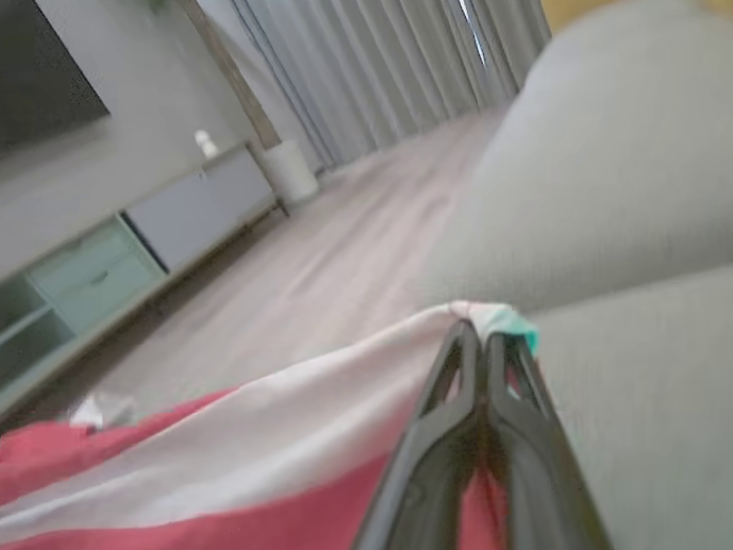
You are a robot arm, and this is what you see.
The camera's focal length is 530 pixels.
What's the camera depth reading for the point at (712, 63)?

0.73 m

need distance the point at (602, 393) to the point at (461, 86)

3.58 m

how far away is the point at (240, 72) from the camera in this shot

3.40 m

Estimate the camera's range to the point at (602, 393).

0.25 m

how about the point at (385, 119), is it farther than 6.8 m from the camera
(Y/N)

N

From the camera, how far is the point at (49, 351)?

2.18 m

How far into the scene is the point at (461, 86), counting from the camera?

3.53 m

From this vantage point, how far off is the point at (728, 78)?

0.63 m

